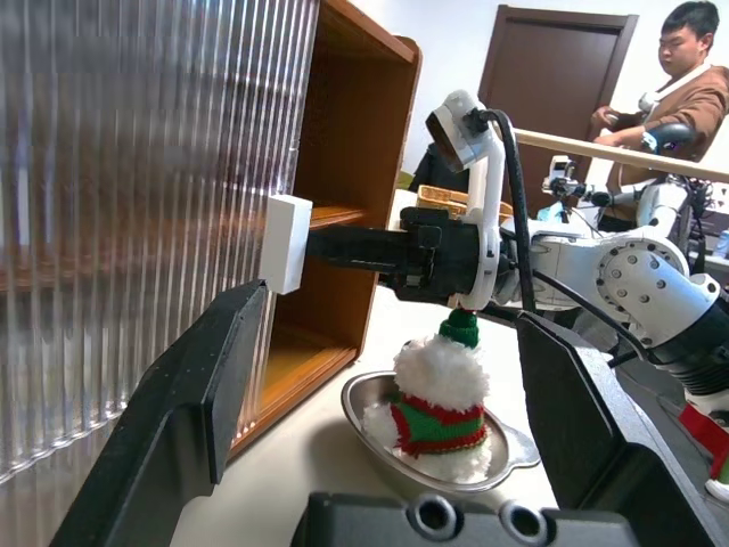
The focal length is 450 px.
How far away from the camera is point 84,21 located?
0.141m

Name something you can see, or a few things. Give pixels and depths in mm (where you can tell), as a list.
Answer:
- person (684,79)
- steel bowl (365,394): 389 mm

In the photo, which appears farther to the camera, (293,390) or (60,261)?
(293,390)

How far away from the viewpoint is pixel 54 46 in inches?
5.37

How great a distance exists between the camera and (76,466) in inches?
7.56

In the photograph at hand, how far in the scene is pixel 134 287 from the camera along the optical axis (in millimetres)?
191

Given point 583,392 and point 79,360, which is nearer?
point 583,392

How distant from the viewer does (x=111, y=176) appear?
0.548 ft

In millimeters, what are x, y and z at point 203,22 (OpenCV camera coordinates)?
(-65, -101, 178)

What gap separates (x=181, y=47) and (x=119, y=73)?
0.029 meters

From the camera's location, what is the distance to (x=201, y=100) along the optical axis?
19.0 cm

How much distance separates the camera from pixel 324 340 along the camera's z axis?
0.495 meters

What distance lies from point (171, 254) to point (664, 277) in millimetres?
283

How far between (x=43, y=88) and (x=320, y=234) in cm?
16.5

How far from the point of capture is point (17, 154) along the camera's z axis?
0.138m

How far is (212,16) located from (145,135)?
0.185 ft

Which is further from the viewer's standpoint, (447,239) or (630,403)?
(447,239)

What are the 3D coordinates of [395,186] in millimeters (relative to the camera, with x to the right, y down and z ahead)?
(30, -83, 423)
